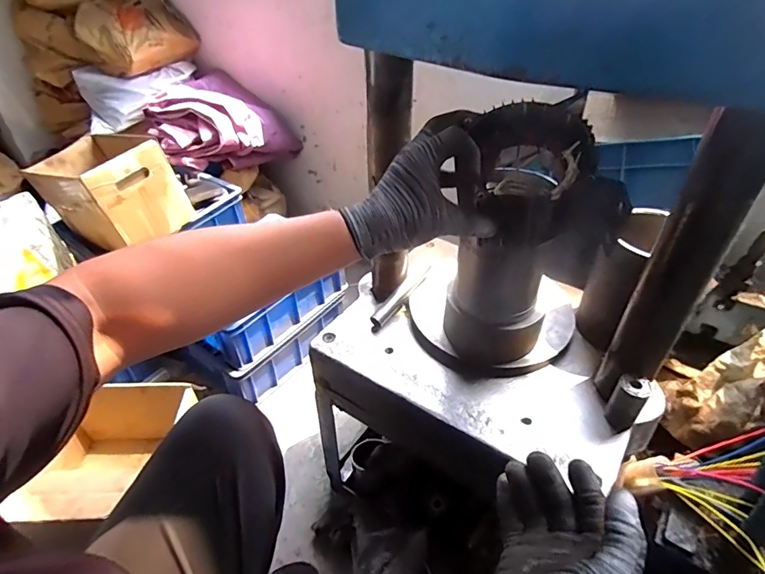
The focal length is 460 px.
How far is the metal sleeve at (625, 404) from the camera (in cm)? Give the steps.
Edge pixels: (645, 378), (615, 432)
Actual size: about 8.1 cm
Size in pixels = sqrt((645 - 615)^2 + (432 - 378)^2) = 62 px
Depth = focal length * actual size / size in pixels = 460 * 8.1 / 62 = 60.1 cm
